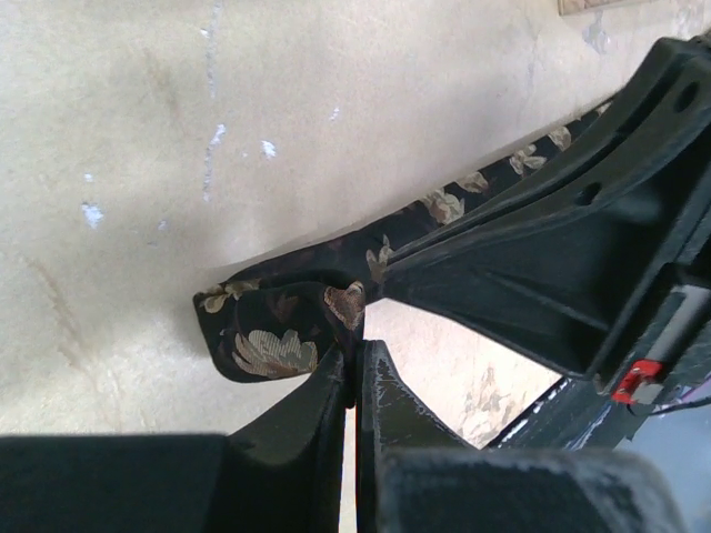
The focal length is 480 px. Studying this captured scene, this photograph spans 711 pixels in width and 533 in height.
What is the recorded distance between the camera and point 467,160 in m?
0.273

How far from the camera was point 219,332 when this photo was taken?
0.185 meters

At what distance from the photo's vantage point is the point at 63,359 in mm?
172

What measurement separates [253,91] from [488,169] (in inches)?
5.52

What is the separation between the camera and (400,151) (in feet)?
0.800

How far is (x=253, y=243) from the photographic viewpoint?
20.6 cm

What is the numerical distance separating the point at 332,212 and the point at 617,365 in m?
0.137

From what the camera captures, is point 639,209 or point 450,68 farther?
point 450,68

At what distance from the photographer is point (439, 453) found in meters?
0.033

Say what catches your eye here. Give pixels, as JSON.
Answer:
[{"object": "dark tie", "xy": [266, 340]}]

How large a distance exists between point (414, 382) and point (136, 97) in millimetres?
199

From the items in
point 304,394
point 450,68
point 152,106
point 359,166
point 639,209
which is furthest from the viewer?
point 450,68

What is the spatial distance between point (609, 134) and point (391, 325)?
0.151m

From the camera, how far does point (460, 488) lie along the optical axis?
1.24 inches

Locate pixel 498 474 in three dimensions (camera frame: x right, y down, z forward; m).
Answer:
(0.010, 0.014, 0.032)

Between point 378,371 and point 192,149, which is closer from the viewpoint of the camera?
point 378,371

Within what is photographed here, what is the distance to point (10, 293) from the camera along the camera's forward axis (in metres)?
0.160

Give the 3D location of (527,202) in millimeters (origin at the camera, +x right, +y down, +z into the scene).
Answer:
(58, -21, 157)
